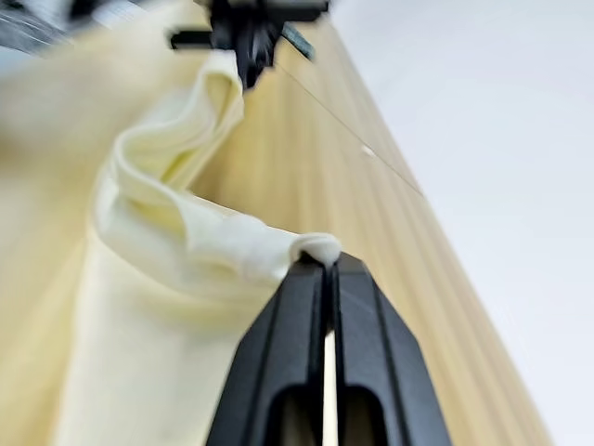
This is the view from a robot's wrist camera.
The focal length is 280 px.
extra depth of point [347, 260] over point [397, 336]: 2.2 cm.
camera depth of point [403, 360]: 6.0 cm.
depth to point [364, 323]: 6.4 cm.
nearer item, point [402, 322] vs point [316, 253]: Point [402, 322].
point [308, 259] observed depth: 8.9 cm.
